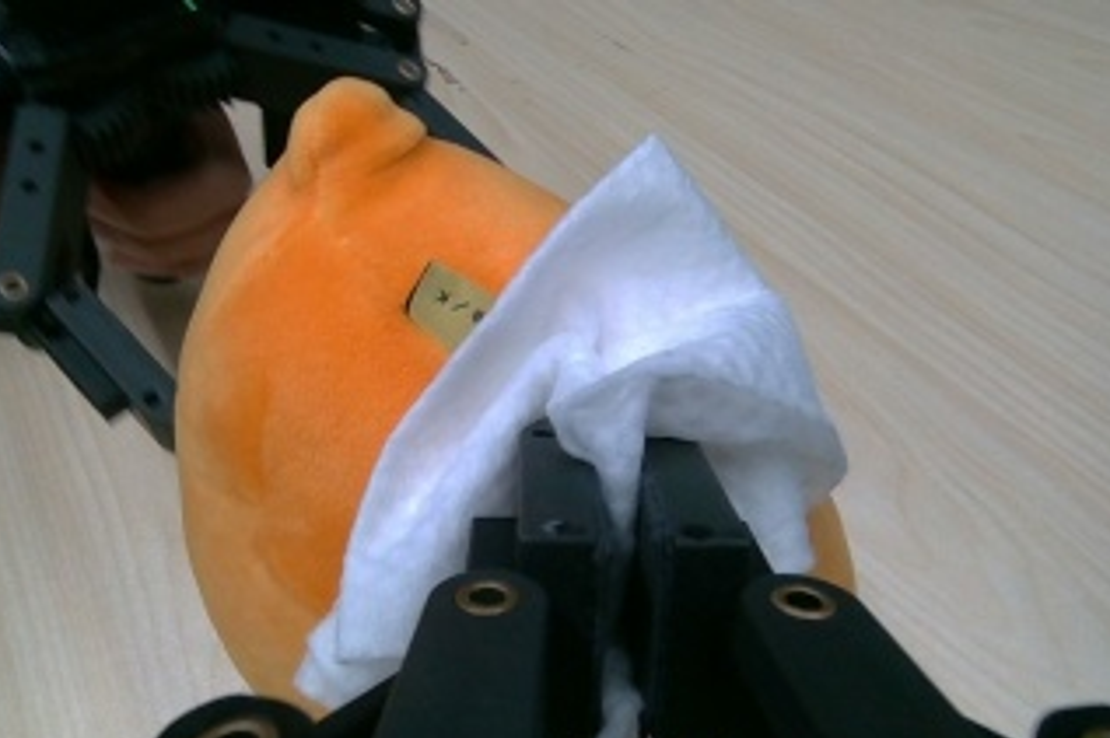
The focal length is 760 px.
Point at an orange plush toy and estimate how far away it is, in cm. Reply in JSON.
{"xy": [309, 362], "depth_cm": 11.0}
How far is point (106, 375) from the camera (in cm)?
15.2
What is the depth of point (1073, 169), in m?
0.291
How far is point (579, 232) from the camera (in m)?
0.100
